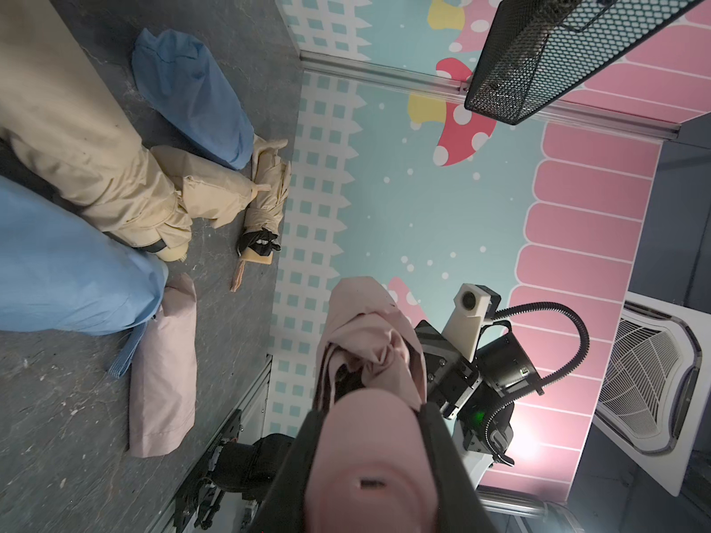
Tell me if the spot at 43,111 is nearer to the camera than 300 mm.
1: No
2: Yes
2
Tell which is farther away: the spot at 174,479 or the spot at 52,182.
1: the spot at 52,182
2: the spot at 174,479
2
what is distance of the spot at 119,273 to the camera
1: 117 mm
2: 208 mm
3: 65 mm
2
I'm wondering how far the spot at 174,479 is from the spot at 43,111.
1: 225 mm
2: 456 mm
2
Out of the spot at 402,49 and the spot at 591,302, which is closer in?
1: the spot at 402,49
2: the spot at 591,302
1
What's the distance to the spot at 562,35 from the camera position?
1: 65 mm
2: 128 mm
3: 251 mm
3
